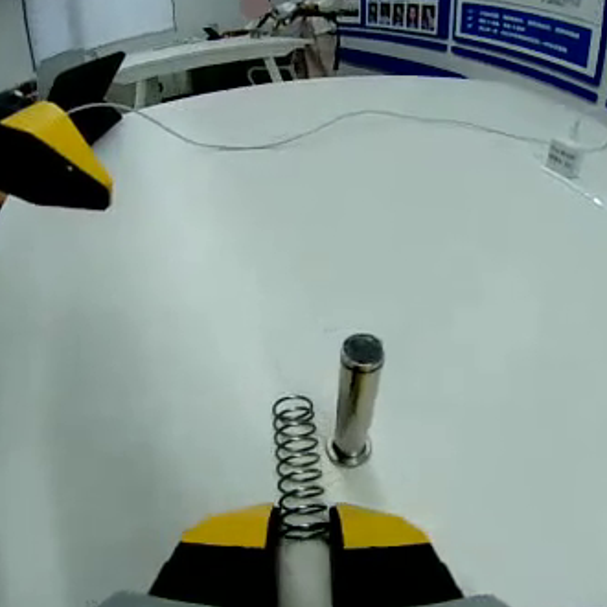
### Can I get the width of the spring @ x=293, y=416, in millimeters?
16 millimeters

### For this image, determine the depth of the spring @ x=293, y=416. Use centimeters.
14.8 centimeters

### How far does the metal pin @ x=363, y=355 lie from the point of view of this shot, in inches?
3.7 inches

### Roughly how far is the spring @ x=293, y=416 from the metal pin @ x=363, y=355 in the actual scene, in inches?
2.5 inches

